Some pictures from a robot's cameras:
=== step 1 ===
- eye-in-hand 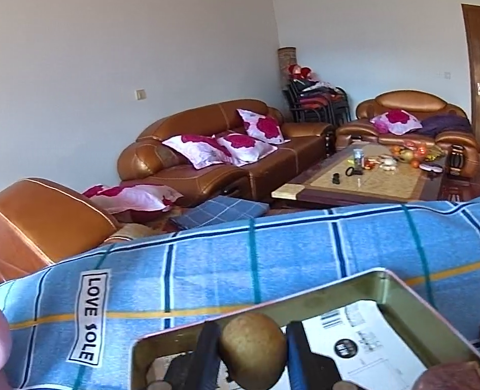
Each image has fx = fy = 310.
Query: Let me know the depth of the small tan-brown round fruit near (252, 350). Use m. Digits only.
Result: 0.10
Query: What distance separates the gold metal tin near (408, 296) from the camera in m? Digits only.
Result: 0.19
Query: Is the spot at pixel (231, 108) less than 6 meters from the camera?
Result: Yep
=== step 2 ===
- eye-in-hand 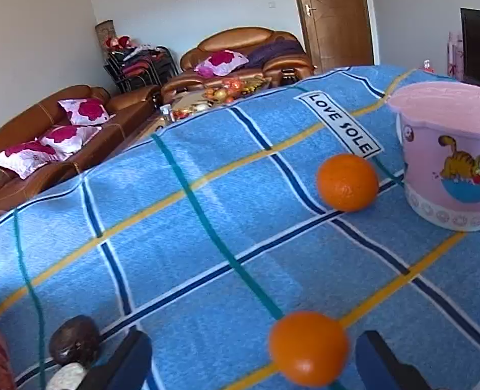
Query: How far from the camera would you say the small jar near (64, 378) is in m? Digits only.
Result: 0.12
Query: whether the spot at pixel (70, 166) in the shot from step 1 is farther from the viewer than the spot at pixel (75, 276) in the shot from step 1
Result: Yep
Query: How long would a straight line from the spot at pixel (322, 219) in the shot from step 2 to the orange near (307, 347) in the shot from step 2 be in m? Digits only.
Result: 0.12
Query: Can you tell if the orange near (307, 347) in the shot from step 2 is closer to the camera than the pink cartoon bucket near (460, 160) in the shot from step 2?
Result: Yep
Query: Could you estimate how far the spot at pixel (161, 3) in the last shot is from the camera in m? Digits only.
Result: 3.38
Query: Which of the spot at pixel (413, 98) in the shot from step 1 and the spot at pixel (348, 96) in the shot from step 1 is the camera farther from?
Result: spot at pixel (348, 96) in the shot from step 1
